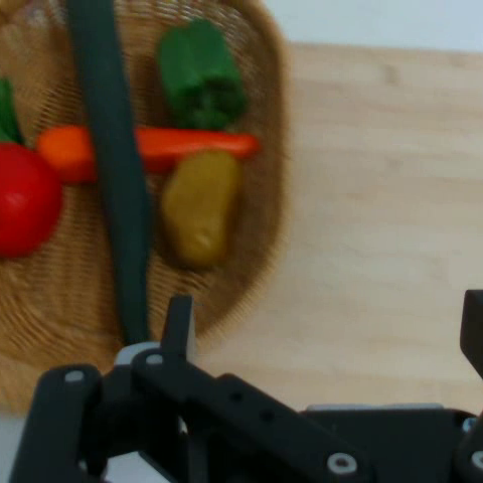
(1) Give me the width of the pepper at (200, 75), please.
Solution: 61 millimetres
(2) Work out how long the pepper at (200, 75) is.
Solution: 90 millimetres
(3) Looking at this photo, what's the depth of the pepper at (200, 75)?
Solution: 475 millimetres
